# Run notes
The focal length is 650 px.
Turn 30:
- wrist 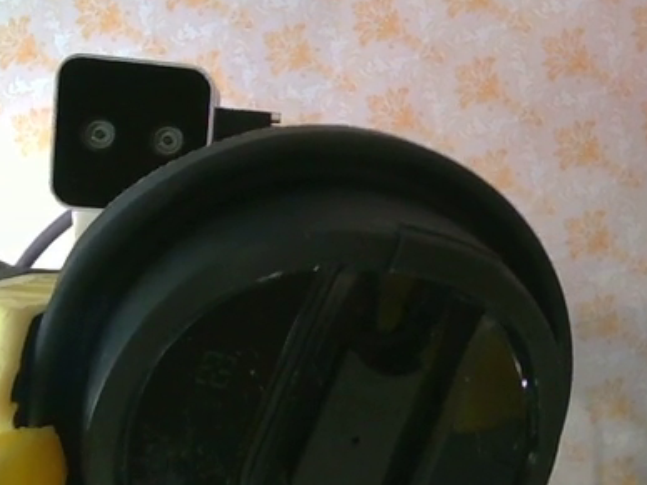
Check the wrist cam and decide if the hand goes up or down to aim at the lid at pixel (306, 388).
Up.
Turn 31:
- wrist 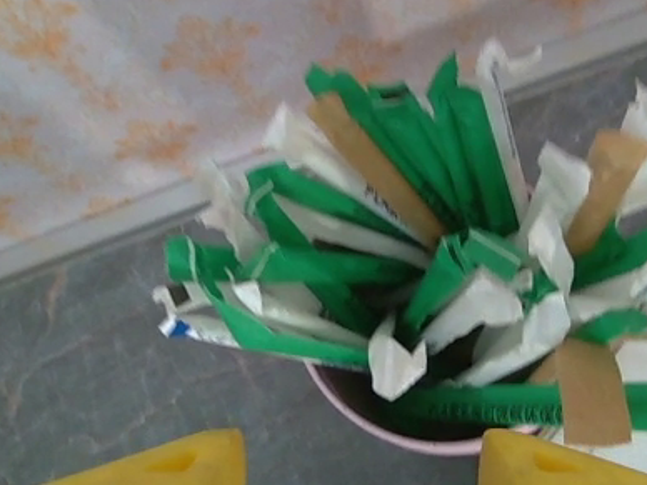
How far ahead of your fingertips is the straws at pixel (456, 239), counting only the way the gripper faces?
Approx. 92mm.
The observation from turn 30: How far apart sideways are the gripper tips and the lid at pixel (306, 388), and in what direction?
8mm left.
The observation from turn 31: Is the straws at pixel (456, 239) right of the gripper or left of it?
Right.
